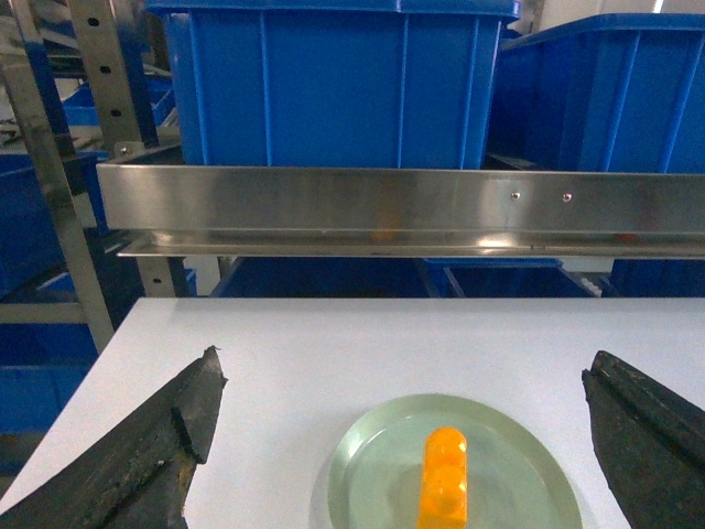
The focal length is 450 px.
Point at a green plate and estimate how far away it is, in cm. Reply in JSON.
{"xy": [520, 487], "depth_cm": 34.6}
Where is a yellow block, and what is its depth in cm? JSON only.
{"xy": [444, 476], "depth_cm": 29.6}
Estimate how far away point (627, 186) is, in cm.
48.4
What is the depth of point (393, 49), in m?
0.422
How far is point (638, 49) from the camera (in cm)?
43.4
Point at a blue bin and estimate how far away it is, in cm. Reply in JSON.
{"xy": [326, 83], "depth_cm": 43.5}
